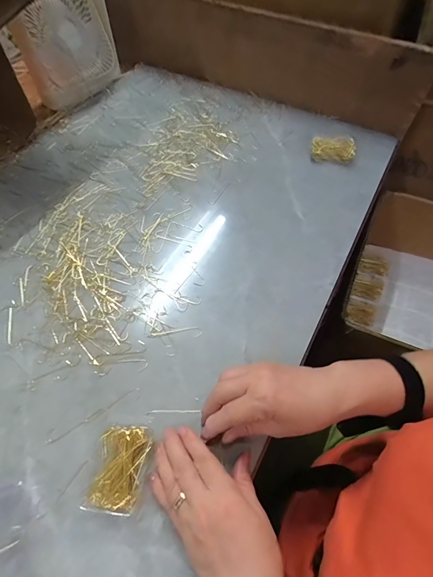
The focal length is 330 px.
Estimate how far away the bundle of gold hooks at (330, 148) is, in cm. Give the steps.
Edge pixels: (310, 150), (356, 151)
Physical size ≈ 8.1 cm
Size in pixels = √((356 - 310)² + (151 - 150)²) = 46 px
Depth = focal length · physical size / size in pixels = 330 · 8.1 / 46 = 58.1 cm
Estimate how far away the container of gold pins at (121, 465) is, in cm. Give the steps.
Edge pixels: (132, 425), (106, 513)
Physical size ≈ 9.0 cm
Size in pixels = √((132 - 106)² + (513 - 425)²) = 92 px
Depth = focal length · physical size / size in pixels = 330 · 9.0 / 92 = 32.3 cm
